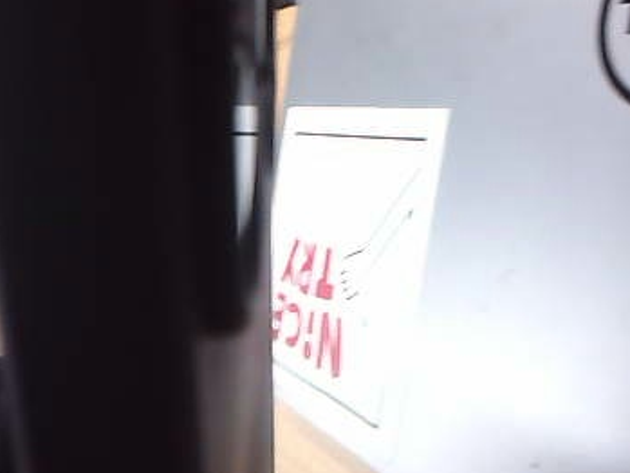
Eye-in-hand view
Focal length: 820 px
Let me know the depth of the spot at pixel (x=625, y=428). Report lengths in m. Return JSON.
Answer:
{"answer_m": 0.149}
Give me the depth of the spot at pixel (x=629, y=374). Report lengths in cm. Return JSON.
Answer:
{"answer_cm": 15.0}
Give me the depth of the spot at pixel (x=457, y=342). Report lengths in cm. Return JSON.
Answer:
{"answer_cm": 19.2}
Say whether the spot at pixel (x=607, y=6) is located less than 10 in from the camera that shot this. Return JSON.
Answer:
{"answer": true}
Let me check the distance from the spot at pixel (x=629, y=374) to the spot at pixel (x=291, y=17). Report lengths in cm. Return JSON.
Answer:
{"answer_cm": 23.2}
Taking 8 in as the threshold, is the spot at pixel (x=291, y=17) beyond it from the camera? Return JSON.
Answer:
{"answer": true}
